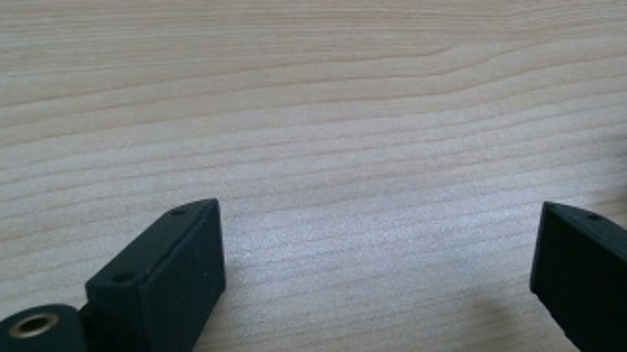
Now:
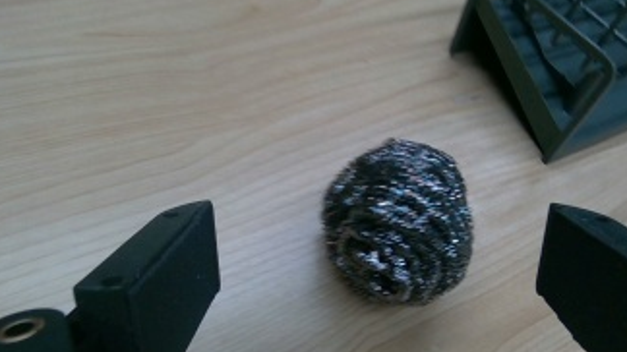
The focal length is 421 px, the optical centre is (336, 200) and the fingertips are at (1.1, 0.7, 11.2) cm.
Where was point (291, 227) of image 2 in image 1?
[586, 174]
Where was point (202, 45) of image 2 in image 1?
out of view
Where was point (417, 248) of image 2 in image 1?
out of view
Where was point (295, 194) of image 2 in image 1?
[585, 134]
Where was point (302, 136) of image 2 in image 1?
[586, 66]
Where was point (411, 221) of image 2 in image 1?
out of view
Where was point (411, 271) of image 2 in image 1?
out of view
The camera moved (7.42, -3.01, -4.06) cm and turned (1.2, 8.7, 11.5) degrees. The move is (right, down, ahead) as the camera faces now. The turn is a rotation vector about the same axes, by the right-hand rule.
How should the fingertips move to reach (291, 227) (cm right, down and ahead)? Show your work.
Match in image 1: (586, 174)
Lens distortion: small
With the camera's turn undone = (586, 174) rotated by (-1.2, -8.7, -11.5) degrees = (498, 145)
Disparity in x = 498 − 291 = 207 px
Pixels from centre = 498 − 336 = 162 px
Depth = (focal length × move right − pixels from centre × move ahead) ÷ disparity = (421 × 7.42 − 162 × (-4.06)) ÷ 207 = (3123.82 − (-657.72)) ÷ 207 = 3781.54 ÷ 207 = 18.3 cm
Right of the camera = (x − centre x) × depth ÷ focal length = (291 − 336) × 18.3 ÷ 421 = -2.0 cm
Down from the camera = (y − centre y) × depth ÷ focal length = (227 − 200) × 18.3 ÷ 421 = 1.2 cm
Offset = (right, down, depth) − fingertips = (-2.0, 1.2, 18.3) − (1.1, 0.7, 11.2) = (-3.1, 0.5, 7.1) cm
Between the fingers? no
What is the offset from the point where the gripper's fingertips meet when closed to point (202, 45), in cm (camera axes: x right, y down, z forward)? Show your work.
Match in image 1: out of view, so can't triangulate
Depth ≈ 23.6 cm
Right of the camera = (x − centre x) × depth ÷ focal length = (202 − 336) × 23.6 ÷ 421 = -7.5 cm
Down from the camera = (y − centre y) × depth ÷ focal length = (45 − 200) × 23.6 ÷ 421 = -8.7 cm
Offset = (right, down, depth) − fingertips = (-7.5, -8.7, 23.6) − (1.1, 0.7, 11.2) = (-8.6, -9.4, 12.4) cm
Between the fingers? no
